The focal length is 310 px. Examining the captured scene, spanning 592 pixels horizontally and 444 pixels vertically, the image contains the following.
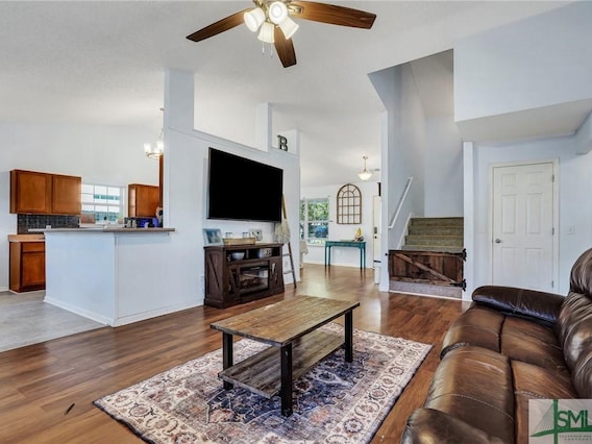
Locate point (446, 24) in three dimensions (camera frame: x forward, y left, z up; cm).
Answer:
(323, -159, 209)

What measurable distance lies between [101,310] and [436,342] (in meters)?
3.56

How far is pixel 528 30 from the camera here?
3101 millimetres

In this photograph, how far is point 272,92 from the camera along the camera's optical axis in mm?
4763

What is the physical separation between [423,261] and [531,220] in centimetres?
160

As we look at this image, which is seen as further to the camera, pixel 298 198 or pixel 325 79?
pixel 298 198

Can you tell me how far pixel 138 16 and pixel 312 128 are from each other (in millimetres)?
3811

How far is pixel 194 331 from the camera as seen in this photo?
10.5 feet

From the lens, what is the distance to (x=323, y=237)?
30.6 ft

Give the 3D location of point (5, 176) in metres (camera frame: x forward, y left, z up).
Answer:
(5.36, 4.93, 0.77)

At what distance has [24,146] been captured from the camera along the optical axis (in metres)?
5.49

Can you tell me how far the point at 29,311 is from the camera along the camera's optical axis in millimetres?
3978

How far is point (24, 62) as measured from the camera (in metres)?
3.28

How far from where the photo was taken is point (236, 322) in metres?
2.01

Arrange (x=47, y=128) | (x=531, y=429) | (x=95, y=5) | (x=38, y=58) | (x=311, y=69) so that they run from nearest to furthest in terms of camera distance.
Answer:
(x=531, y=429) → (x=95, y=5) → (x=38, y=58) → (x=311, y=69) → (x=47, y=128)

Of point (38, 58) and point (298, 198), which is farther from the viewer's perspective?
point (298, 198)

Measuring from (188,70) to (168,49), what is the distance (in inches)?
20.5

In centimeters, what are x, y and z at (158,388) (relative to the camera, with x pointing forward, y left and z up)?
(205, 90, -109)

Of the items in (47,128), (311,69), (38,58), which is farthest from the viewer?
(47,128)

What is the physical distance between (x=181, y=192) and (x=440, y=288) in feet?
13.4

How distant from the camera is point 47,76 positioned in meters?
3.66

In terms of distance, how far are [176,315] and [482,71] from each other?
4496 mm
